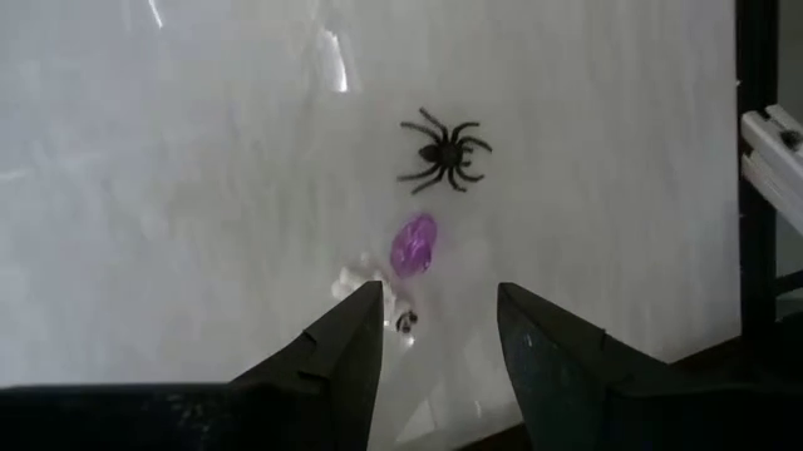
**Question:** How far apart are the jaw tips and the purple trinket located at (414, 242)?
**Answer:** 4.3 centimetres.

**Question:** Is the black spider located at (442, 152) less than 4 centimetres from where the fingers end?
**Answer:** No.

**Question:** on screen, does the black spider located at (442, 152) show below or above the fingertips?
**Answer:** Above.

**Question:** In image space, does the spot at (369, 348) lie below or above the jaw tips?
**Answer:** Below.

